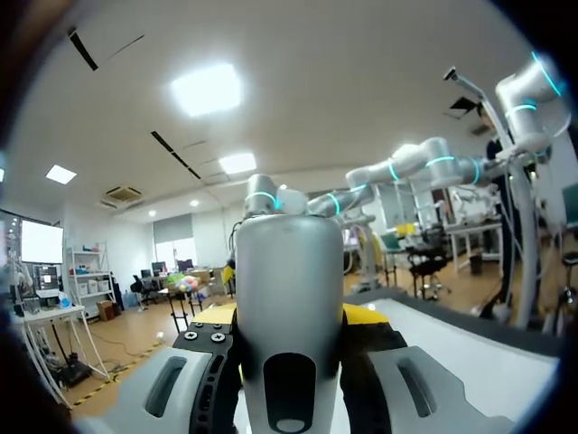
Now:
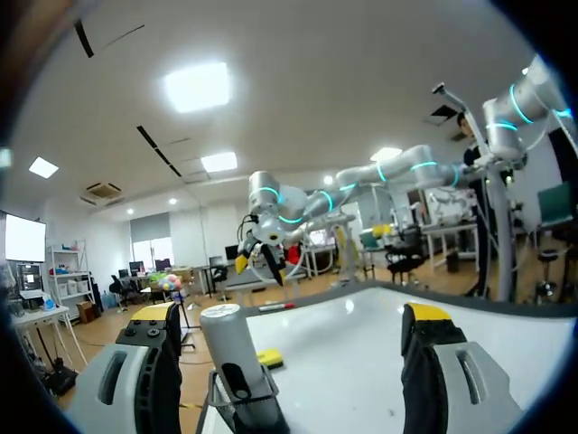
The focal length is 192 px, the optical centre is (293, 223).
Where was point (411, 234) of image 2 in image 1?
[434, 234]
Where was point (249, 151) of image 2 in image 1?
[266, 151]
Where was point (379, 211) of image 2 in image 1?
[403, 209]
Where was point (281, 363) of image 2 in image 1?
hidden
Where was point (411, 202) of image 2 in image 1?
[435, 201]
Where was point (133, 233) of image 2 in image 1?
[155, 234]
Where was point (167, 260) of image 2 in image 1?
[190, 261]
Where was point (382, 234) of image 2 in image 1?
[406, 234]
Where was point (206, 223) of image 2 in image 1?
[228, 224]
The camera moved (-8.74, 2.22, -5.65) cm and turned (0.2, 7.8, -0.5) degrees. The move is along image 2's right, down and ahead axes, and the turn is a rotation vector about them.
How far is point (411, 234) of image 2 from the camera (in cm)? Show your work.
Same point in image 1: (434, 234)
Lens distortion: too large to triangulate
Depth ≈ 281.1 cm
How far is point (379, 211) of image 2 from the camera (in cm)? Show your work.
Same point in image 1: (403, 209)
Lens distortion: too large to triangulate
Depth ≈ 492.0 cm
